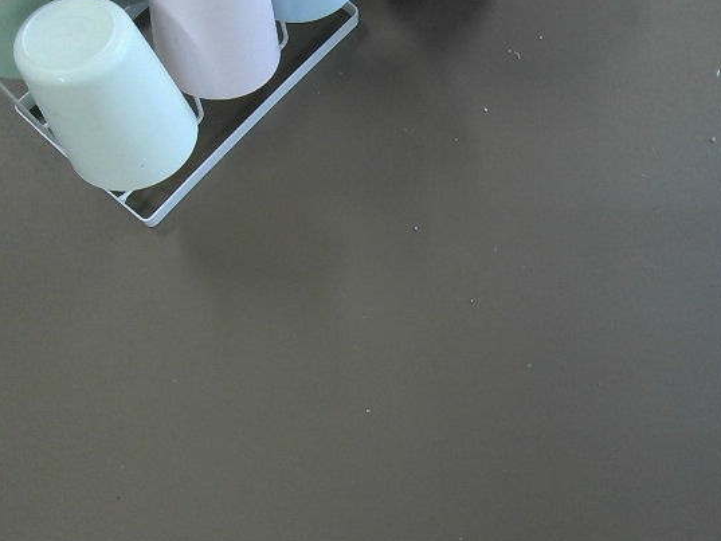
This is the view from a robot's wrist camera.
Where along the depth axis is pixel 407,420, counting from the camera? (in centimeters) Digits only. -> 42.8
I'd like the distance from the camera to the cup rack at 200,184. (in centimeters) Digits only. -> 46.2
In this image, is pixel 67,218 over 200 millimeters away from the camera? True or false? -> True.
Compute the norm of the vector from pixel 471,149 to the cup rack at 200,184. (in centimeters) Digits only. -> 20.4
